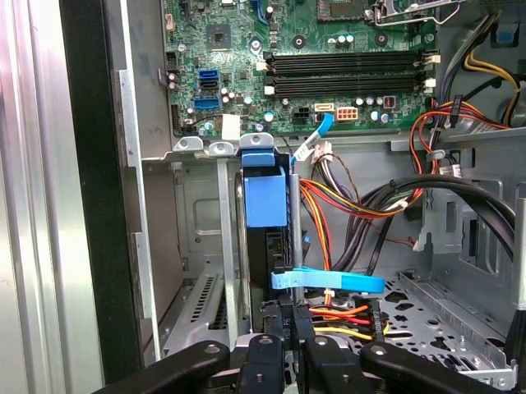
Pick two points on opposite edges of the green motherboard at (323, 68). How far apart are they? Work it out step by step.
Physical span ≈ 24.7 cm
Edges: (167, 68), (433, 68)
Span in pixels = 433 - 167 = 266 px
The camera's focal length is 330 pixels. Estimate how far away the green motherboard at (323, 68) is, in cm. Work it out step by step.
Distance from the camera = focal length × physical span / span in pixels = 330 × 24.7 / 266 = 30.6 cm
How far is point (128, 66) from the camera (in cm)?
15.5
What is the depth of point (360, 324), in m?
0.251
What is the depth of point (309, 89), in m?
0.303
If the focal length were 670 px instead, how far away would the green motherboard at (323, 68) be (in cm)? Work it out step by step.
Distance from the camera = focal length × physical span / span in pixels = 670 × 24.7 / 266 = 62.2 cm
